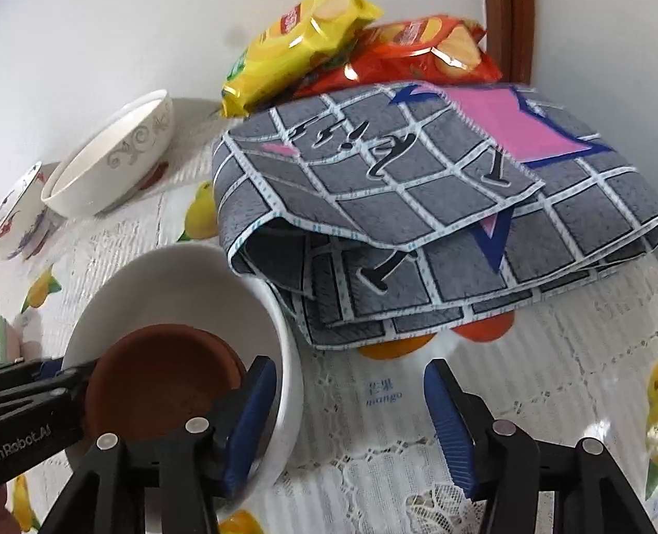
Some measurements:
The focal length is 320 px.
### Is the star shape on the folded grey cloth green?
No, the star shape on the folded cloth is pink with a dark blue border.

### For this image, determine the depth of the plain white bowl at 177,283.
Approx. 13.9 centimetres.

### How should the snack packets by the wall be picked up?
Grip them gently so the packets don't burst and the contents don't get crushed.

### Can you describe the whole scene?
A table with a light, fruit-patterned covering holds several white bowls, one of which has a brown dish inside it. A folded grey cloth with a grid pattern lies beside them, with a yellow packet and a red packet behind it near the wall. Black gripper jaws with blue pads reach in from the bottom of the view.

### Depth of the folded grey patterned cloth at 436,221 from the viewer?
Approx. 14.1 centimetres.

